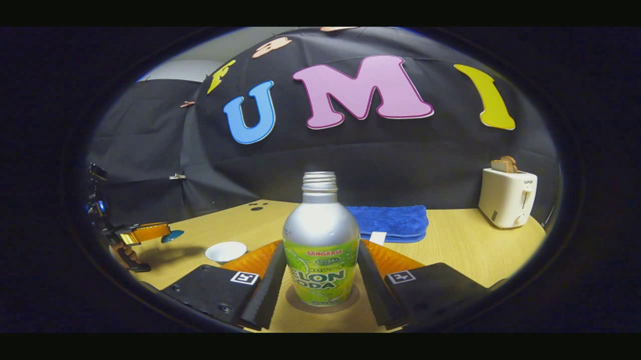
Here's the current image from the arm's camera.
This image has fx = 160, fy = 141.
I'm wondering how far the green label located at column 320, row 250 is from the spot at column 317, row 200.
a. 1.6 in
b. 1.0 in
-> a. 1.6 in
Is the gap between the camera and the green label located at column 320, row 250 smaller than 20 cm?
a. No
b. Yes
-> b. Yes
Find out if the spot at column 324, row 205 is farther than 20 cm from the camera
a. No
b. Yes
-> a. No
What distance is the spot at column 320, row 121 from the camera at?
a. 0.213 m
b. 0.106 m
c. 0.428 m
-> c. 0.428 m
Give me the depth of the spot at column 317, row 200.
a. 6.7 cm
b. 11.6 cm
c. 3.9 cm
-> b. 11.6 cm
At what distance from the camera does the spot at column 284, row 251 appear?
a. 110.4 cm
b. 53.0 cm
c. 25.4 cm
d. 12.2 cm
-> d. 12.2 cm
